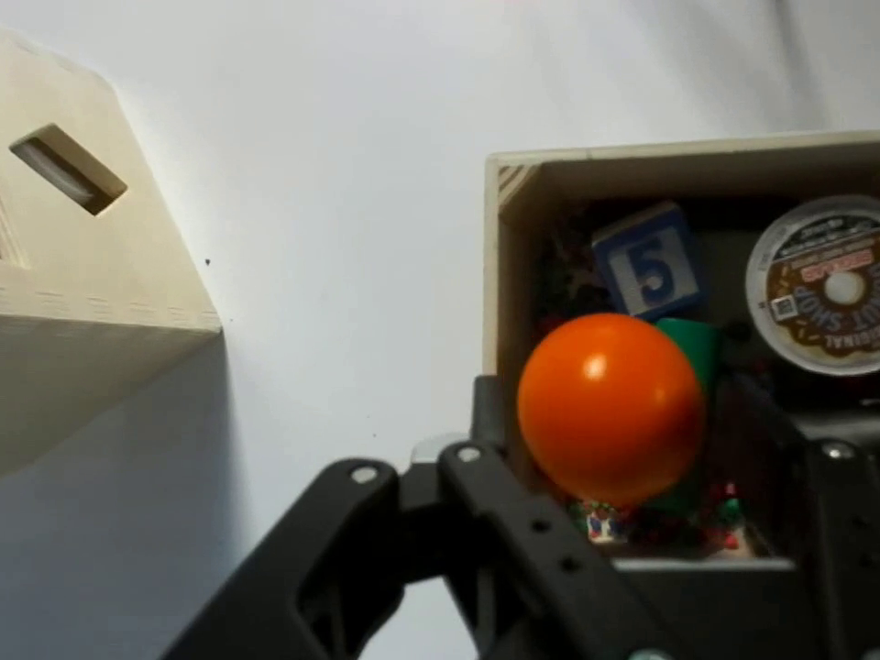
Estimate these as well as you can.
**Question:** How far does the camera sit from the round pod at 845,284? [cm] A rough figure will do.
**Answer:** about 18 cm

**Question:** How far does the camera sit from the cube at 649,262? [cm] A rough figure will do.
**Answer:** about 21 cm

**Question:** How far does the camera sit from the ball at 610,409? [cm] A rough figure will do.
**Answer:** about 16 cm

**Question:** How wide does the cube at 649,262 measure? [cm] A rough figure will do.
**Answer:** about 3 cm

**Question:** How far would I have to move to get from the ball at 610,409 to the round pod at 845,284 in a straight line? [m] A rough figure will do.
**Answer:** about 0.08 m

